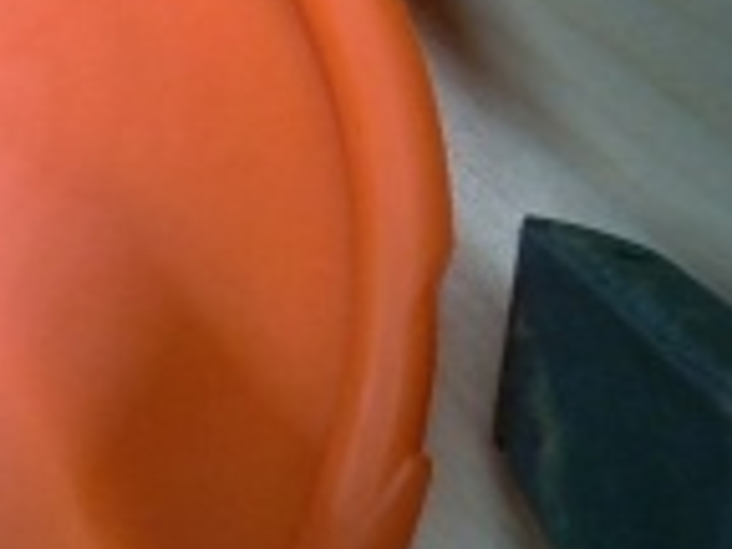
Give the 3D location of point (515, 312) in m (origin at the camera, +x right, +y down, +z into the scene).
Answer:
(0.011, 0.003, 0.095)

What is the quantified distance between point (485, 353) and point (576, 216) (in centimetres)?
1.7

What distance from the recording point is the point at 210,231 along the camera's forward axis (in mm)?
113

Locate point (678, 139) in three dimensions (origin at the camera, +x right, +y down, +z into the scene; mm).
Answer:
(31, -14, 122)

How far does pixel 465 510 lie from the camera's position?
0.12 m

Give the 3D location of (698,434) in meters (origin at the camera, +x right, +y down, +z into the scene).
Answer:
(0.019, 0.010, 0.074)

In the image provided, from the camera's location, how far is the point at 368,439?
0.10 meters

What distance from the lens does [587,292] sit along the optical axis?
0.279ft

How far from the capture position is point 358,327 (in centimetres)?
10.1

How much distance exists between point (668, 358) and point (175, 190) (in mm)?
55

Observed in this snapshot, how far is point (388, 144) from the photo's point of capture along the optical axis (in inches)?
4.00

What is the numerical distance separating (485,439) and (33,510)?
0.156 ft

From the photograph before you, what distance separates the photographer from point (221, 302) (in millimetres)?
112

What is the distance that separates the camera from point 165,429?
0.368 feet

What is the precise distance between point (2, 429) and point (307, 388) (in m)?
0.04

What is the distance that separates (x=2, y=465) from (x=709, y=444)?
0.242 feet

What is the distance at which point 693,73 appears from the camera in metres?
0.12
